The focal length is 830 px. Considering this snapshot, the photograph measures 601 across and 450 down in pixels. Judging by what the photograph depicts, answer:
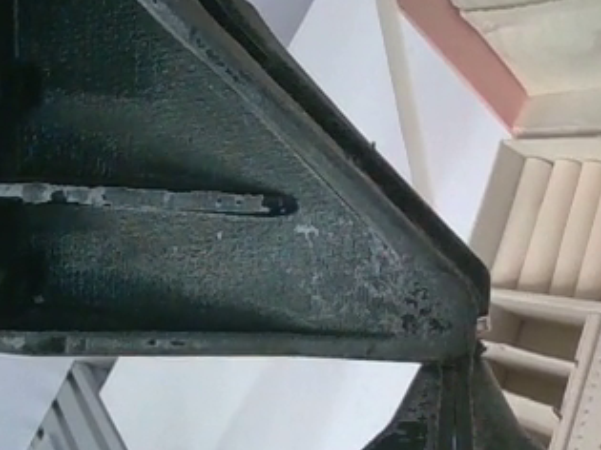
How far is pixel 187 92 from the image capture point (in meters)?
0.132

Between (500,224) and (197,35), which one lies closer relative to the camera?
(197,35)

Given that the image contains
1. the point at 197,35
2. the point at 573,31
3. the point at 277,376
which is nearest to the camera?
the point at 197,35

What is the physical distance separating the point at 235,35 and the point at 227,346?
0.049 meters

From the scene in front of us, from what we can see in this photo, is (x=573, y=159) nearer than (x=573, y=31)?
No

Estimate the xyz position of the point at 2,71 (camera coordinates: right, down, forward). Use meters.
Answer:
(-0.043, -0.023, 0.135)

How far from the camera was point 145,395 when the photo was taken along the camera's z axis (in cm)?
67.2

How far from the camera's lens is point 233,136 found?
0.131 m

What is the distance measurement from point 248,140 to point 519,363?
0.201 m

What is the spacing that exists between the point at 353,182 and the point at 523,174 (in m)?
0.225

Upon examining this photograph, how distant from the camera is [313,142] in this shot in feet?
0.421

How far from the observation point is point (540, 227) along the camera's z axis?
320 millimetres

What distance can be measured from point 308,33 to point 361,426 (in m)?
0.350

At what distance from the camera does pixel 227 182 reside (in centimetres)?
13.2

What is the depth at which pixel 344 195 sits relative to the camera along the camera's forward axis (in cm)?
12.8

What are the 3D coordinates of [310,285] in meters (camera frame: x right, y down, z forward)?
(0.002, 0.010, 0.131)

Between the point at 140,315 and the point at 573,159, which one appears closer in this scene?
the point at 140,315

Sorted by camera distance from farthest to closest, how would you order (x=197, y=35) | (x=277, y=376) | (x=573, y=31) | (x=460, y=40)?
1. (x=277, y=376)
2. (x=460, y=40)
3. (x=573, y=31)
4. (x=197, y=35)

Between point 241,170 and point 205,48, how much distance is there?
19 millimetres

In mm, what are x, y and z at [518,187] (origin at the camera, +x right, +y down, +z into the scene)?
(91, -16, 335)

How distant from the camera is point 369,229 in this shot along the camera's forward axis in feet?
0.421

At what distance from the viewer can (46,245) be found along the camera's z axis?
0.138 m
